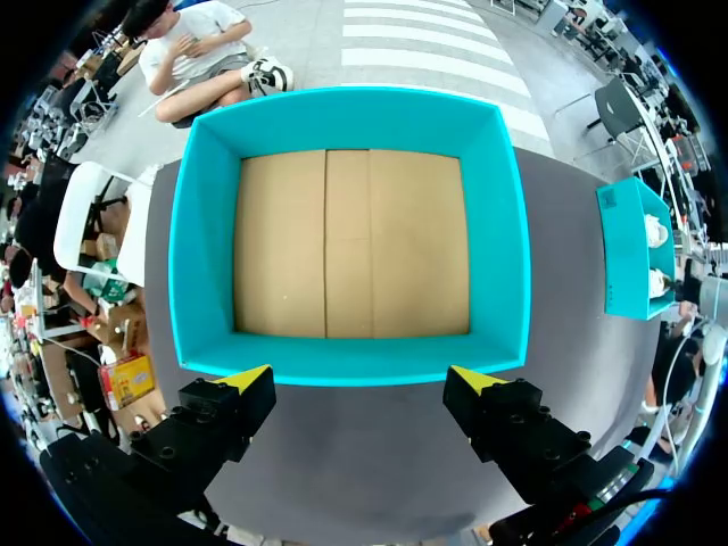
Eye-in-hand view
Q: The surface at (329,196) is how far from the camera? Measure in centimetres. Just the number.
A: 33.2
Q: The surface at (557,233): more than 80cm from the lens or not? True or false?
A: False
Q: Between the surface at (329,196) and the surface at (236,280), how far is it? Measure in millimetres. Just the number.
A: 189
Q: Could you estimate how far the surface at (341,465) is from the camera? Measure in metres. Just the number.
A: 0.339
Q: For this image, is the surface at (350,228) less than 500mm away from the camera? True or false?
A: True
